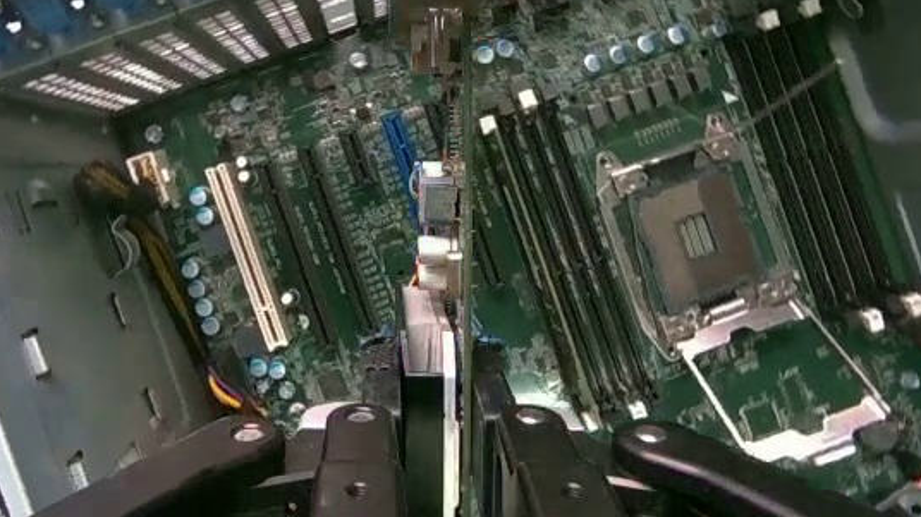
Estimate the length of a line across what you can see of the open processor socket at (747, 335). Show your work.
True size ≈ 13.8 cm
Edge pixels: (651, 160), (818, 463)
Size in pixels = √((818 - 651)² + (463 - 160)²) = 346 px
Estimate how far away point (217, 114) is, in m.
0.31
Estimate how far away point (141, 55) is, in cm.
23.5
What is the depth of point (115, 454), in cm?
21.7
